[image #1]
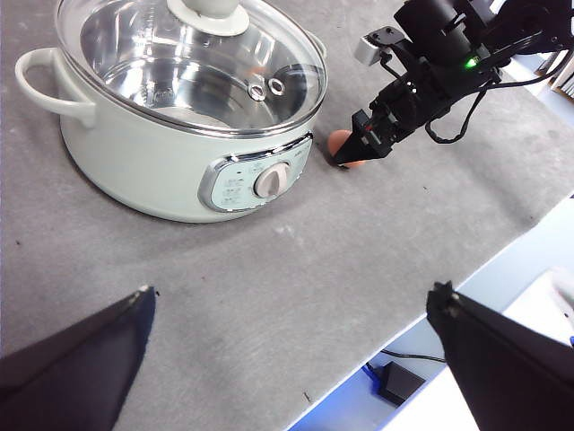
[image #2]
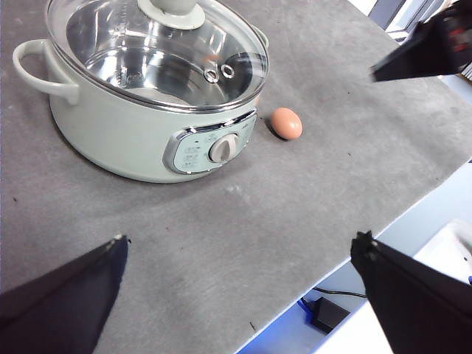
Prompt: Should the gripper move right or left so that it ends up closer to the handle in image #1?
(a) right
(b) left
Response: (b)

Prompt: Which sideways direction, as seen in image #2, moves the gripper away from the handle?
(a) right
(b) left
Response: (a)

